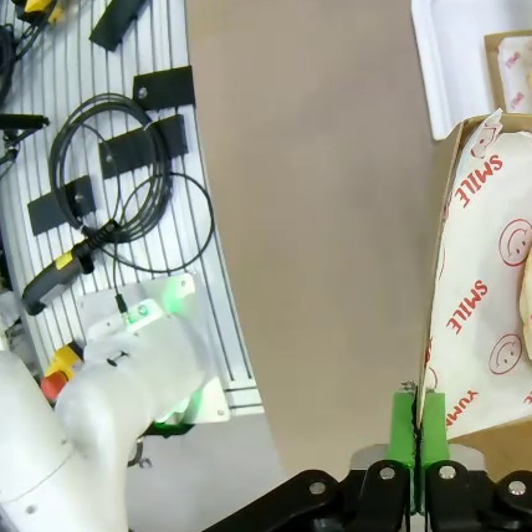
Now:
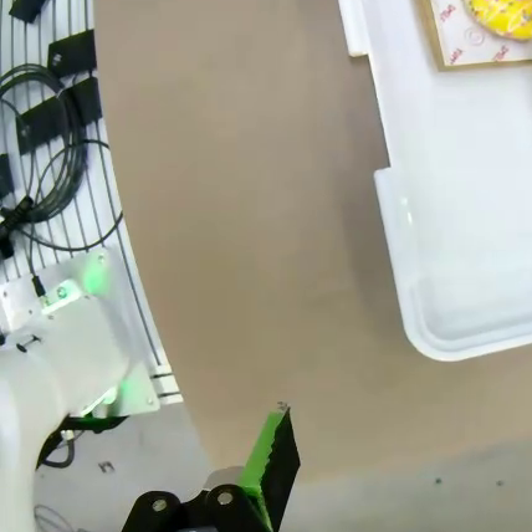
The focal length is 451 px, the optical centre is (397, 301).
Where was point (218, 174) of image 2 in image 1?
[313, 229]
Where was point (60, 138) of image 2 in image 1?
[145, 168]
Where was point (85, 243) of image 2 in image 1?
[167, 266]
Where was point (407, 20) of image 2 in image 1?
[482, 106]
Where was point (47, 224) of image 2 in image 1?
[129, 246]
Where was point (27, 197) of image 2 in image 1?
[112, 220]
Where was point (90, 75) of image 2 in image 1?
[176, 112]
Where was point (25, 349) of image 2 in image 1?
[115, 363]
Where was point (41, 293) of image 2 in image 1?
[124, 310]
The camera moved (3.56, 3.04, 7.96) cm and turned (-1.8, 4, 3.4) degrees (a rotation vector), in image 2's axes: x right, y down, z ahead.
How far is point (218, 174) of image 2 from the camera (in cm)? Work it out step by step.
In image 1: (313, 229)
Lens distortion: too large to triangulate
Estimated depth ≈ 36.8 cm
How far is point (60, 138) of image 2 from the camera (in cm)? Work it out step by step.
In image 1: (145, 168)
Lens distortion: too large to triangulate
Estimated depth ≈ 45.0 cm
